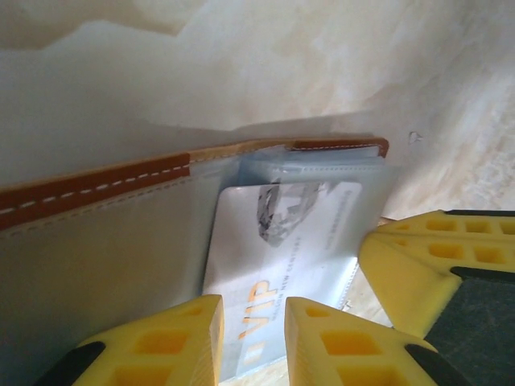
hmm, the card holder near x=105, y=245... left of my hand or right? Going by the photo, left.
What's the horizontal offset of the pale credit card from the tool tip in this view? From here, 0.7 cm right.
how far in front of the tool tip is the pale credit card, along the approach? Around 1.5 cm to go.
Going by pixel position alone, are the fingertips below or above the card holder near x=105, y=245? The fingertips appear below the card holder near x=105, y=245 in the image.
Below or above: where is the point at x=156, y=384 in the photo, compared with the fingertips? In the photo, the point at x=156, y=384 is below the fingertips.
